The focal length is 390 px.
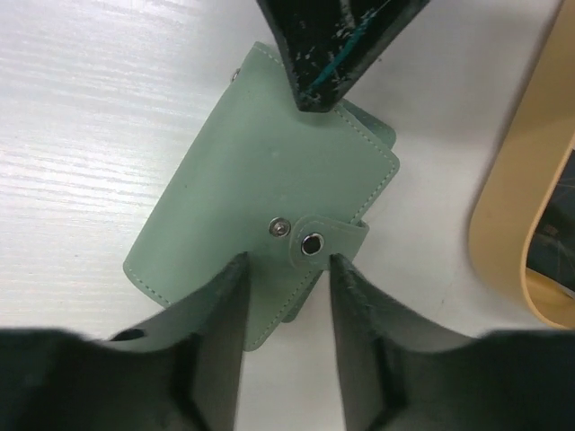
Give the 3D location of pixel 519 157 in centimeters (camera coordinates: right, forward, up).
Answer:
(10.3, 17.1, 2.6)

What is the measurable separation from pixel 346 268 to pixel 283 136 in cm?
5.6

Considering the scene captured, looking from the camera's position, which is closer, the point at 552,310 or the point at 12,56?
the point at 12,56

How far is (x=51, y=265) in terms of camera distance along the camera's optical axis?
0.163m

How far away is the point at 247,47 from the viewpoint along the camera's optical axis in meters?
0.159

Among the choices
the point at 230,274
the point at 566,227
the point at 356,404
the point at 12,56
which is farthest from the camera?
the point at 566,227

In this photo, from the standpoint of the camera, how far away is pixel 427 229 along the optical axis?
0.193m

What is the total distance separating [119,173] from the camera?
160mm

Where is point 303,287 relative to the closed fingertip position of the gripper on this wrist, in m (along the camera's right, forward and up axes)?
(0.006, 0.014, -0.013)

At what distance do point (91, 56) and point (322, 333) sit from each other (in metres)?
0.159

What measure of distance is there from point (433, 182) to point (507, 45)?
0.236 ft

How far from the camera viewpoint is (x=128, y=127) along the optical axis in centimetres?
15.7

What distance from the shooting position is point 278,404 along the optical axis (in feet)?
0.653

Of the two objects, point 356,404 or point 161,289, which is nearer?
point 356,404

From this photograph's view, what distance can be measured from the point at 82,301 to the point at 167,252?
5.3 cm

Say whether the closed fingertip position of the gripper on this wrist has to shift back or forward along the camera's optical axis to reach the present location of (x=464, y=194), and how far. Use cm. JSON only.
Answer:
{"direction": "forward", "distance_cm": 4.3}

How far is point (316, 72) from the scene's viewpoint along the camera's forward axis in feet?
0.394

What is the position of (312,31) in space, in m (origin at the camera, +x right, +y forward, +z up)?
(0.007, 0.110, 0.052)

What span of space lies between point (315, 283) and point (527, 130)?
11.7cm

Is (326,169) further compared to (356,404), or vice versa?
(326,169)

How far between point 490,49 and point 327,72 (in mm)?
107

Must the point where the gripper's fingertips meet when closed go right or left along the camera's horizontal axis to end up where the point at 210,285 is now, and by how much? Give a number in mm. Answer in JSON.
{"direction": "left", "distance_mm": 22}

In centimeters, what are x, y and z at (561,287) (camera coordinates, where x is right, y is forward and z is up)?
(14.7, 20.5, -3.9)

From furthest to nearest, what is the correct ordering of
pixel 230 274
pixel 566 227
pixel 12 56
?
pixel 566 227 → pixel 12 56 → pixel 230 274

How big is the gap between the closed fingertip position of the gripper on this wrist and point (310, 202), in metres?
0.024

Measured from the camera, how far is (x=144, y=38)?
151 mm

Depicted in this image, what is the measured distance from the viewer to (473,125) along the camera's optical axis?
0.185 metres
